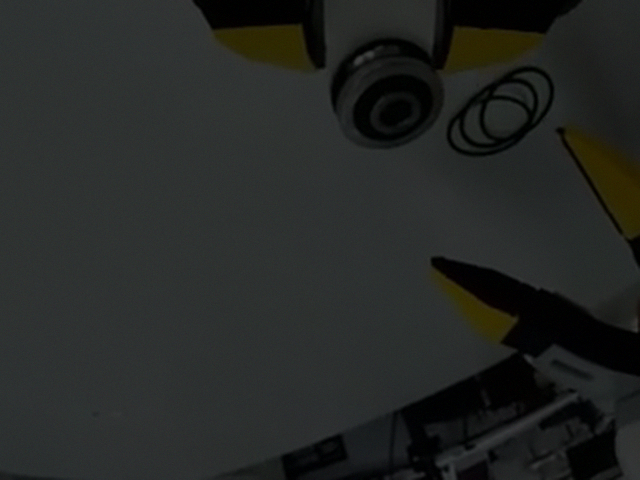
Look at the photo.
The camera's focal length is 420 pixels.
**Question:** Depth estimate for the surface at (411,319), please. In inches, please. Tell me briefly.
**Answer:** 14.1 in.

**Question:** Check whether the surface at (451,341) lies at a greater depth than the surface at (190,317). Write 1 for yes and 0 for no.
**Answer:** 1

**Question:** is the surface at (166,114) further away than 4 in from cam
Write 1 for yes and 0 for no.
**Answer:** 1

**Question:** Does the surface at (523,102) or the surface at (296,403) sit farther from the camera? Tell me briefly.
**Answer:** I'd go with the surface at (296,403).

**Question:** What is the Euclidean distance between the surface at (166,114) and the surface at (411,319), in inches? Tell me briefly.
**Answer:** Looks like 10.8 in.

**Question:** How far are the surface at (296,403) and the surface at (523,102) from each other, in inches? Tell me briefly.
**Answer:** About 16.7 in.

